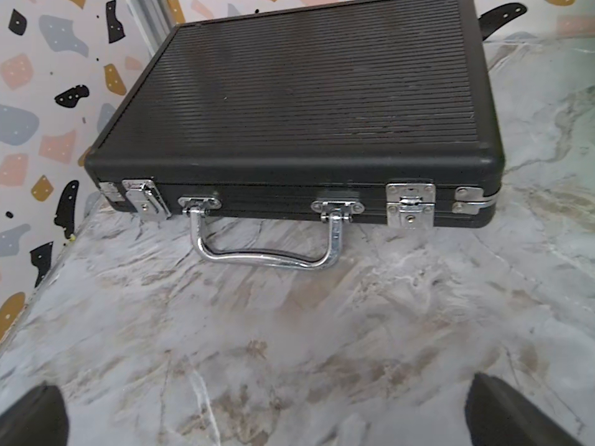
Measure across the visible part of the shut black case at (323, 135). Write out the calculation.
Real size ~ 28.9 cm
Edges: (86, 170), (495, 111)
Size in the image = sqrt((495 - 86)**2 + (170 - 111)**2) = 413 px
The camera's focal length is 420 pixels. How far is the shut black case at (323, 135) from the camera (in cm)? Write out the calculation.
Depth = focal length * real size / size in the image = 420 * 28.9 / 413 = 29.4 cm
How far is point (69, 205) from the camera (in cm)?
43.0
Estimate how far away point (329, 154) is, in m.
0.26
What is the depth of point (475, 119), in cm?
25.4
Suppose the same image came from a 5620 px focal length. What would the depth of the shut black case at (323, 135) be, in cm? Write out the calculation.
Depth = focal length * real size / size in the image = 5620 * 28.9 / 413 = 393.3 cm
